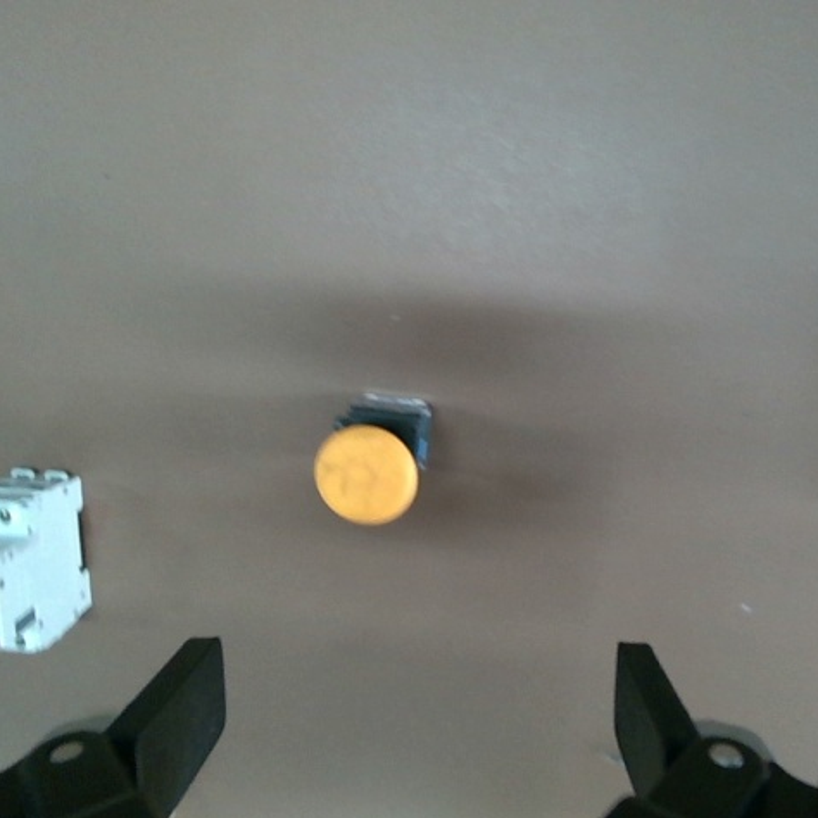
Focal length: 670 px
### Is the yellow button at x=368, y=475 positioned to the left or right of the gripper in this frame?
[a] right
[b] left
[b]

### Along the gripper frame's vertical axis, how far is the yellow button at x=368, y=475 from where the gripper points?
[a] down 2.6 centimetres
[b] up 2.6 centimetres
[b]

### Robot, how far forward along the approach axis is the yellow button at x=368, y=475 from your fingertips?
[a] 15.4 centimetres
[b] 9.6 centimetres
[b]

